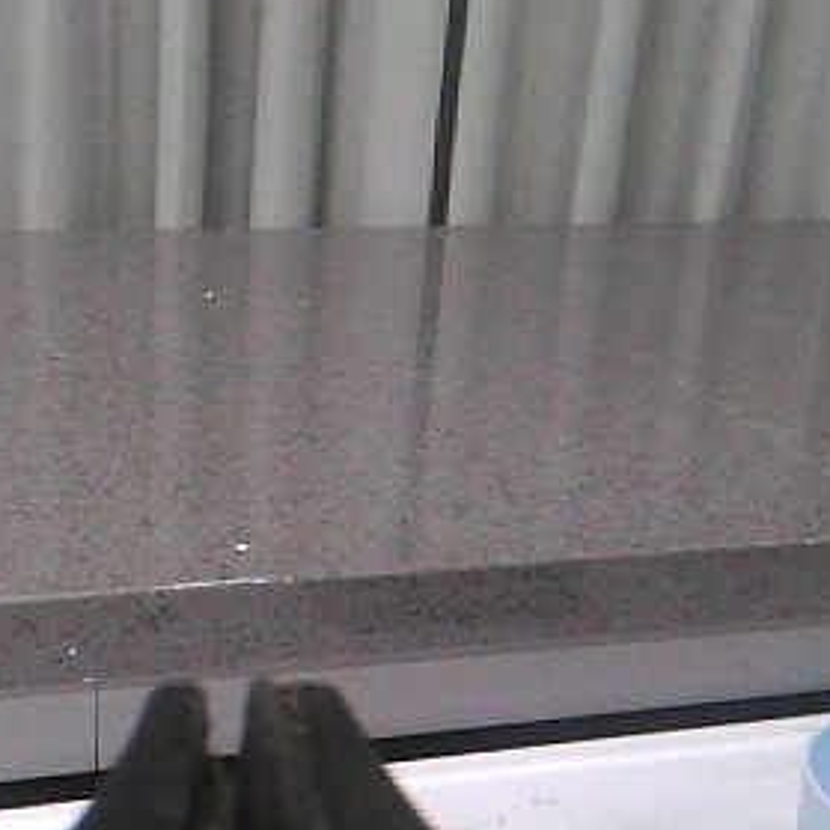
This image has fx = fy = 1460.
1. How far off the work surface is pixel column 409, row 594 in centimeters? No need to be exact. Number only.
8
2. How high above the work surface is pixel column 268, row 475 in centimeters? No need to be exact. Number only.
9
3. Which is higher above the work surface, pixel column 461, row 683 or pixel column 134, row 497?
pixel column 134, row 497
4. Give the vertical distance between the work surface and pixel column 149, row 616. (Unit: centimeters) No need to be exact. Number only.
8
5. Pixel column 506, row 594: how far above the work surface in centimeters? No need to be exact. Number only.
8
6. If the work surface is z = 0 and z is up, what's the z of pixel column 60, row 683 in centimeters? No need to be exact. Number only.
6
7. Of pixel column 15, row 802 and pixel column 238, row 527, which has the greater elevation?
pixel column 238, row 527
